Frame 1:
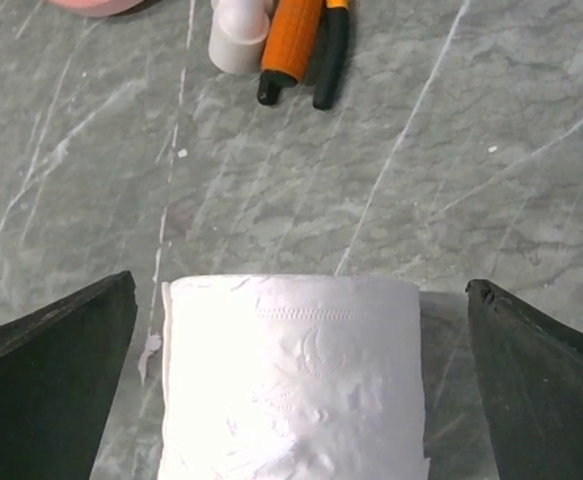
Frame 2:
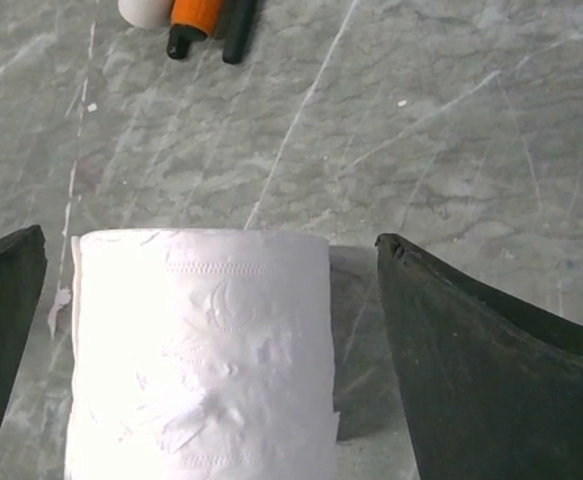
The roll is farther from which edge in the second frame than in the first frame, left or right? Right.
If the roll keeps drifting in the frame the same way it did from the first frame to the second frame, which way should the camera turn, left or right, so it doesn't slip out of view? Left.
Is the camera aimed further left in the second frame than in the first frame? No.
